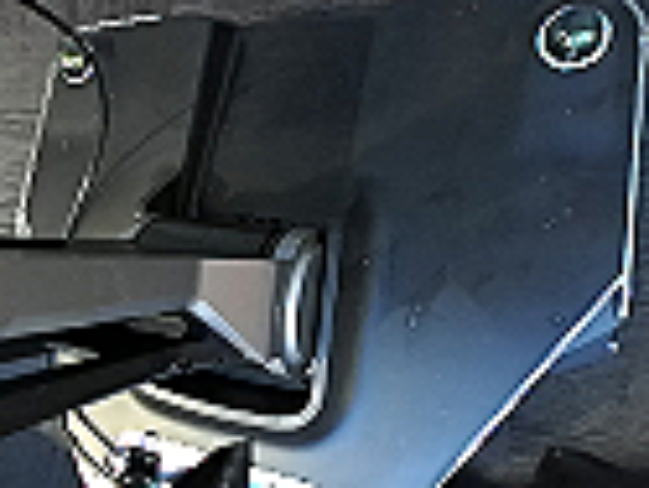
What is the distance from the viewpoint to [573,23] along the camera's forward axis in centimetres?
37.7

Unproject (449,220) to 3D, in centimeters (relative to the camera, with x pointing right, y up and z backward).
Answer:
(10.9, 2.0, -39.8)

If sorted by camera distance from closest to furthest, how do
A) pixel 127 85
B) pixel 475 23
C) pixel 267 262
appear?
pixel 267 262 < pixel 475 23 < pixel 127 85

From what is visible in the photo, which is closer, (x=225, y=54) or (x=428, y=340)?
(x=428, y=340)

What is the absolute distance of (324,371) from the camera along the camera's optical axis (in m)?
0.39

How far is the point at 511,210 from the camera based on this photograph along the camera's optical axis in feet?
1.26

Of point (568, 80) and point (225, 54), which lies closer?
point (568, 80)

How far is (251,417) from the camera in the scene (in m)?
0.40

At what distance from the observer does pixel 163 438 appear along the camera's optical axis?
0.43 metres

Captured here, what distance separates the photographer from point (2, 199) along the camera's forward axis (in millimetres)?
975

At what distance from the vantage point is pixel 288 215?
474 mm

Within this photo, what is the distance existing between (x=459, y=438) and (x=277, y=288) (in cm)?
19.4

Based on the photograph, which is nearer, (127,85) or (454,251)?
(454,251)

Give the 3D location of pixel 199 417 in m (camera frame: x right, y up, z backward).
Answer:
(-0.117, -0.164, -0.424)

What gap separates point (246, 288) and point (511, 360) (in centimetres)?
22.1

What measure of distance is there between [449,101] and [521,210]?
0.391 feet

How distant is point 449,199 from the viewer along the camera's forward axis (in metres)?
0.40

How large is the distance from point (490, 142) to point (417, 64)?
0.10m

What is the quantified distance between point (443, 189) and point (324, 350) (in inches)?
6.92

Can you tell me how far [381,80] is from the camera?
43.8 centimetres

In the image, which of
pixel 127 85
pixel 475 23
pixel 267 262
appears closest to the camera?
pixel 267 262

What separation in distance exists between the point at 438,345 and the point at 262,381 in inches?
6.65

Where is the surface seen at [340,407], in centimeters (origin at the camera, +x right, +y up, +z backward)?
(1.4, -14.3, -39.5)
